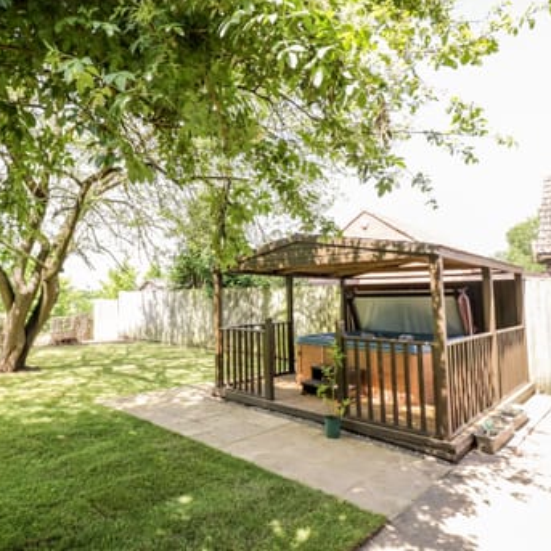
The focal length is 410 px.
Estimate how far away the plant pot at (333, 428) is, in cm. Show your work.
Endpoints: (332, 414), (332, 439)
Real size ≈ 26.5 cm
Size in the image = 439 − 414 = 25 px
Distance = focal length × real size ÷ size in the image = 410 × 26.5 ÷ 25 = 434.6 cm
